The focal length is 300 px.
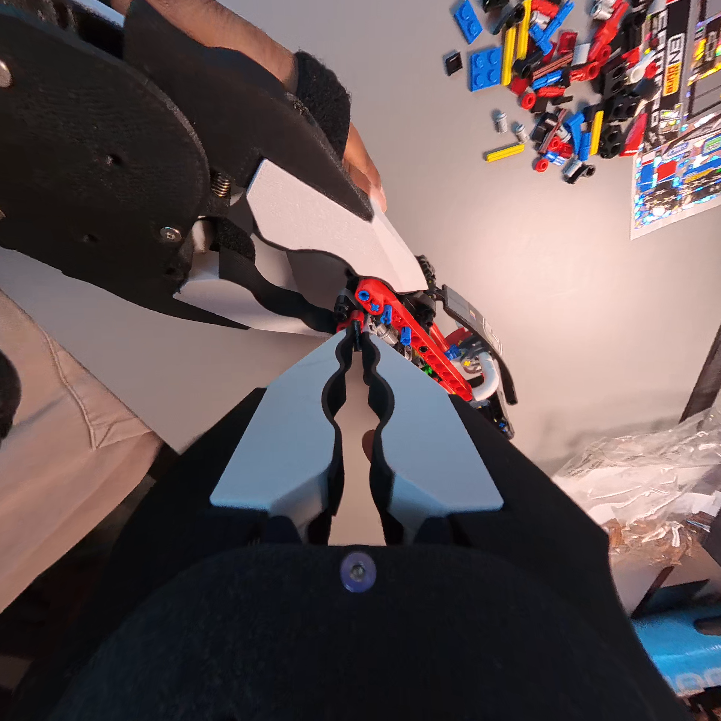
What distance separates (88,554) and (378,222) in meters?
2.126

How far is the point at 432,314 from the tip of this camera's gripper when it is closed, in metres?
0.040

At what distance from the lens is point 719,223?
23.8cm

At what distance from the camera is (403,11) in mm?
162

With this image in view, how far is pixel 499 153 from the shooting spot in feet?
0.651

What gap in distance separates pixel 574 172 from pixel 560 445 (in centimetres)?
31.5

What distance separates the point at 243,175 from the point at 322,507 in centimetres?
9.4

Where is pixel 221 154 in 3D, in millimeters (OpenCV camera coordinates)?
(-38, -56, 82)

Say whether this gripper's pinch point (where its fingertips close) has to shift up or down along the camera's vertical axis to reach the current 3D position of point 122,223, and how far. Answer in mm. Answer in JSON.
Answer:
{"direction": "up", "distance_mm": 27}

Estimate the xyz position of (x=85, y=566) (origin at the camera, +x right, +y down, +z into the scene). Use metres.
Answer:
(-1.309, 0.983, 1.441)

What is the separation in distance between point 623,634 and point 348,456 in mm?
338

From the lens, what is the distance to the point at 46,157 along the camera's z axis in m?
0.073

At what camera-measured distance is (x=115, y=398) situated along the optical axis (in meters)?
0.297

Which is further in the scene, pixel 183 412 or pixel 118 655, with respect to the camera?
pixel 183 412

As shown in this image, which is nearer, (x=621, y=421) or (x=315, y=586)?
(x=315, y=586)

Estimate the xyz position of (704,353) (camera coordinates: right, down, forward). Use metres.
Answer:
(0.356, -0.007, 0.314)

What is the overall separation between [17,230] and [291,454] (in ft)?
0.339

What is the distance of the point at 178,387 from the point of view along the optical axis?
0.294 meters

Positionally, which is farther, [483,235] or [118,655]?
[483,235]

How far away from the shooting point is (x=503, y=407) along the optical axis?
0.727 ft

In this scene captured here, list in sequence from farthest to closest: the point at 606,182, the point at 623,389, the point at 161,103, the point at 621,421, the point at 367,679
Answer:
the point at 621,421 → the point at 623,389 → the point at 606,182 → the point at 161,103 → the point at 367,679

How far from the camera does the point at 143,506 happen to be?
6.3 centimetres

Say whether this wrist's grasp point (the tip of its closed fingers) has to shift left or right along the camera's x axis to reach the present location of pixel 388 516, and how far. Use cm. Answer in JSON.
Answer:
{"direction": "right", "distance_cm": 3.8}

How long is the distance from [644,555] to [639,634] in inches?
18.29

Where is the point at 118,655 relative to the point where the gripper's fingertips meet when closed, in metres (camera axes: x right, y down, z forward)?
(-0.033, 0.055, -0.111)

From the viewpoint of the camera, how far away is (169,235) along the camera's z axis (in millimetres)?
97

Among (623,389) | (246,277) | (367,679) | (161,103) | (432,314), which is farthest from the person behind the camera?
(623,389)
